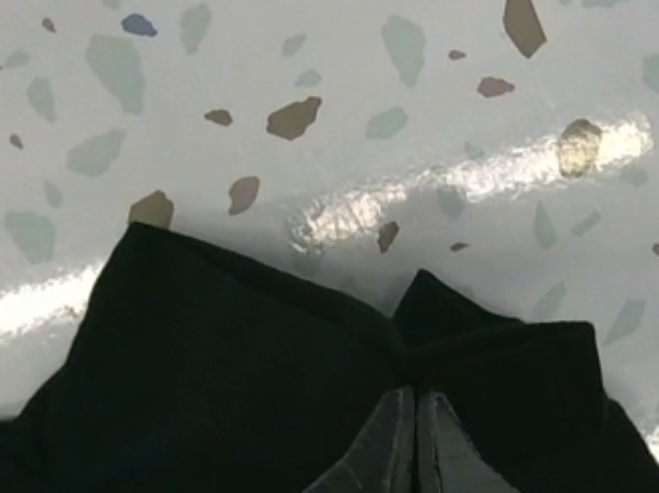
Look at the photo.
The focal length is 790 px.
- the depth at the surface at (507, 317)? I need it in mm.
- 253 mm.
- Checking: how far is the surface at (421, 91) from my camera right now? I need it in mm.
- 255 mm.
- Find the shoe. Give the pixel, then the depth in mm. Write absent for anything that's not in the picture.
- absent
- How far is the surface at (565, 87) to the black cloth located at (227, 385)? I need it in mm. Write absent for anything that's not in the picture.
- 145 mm.
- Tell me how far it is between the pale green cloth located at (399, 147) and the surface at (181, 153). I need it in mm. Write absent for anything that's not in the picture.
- absent
